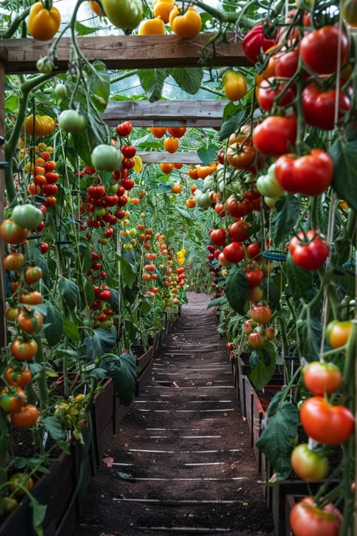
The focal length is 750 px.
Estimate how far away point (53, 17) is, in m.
1.568
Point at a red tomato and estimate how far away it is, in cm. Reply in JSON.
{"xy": [305, 173], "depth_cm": 111.5}
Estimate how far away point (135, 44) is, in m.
1.651
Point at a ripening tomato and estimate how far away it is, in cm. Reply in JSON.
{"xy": [326, 421], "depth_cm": 108.8}
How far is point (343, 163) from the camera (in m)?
1.172
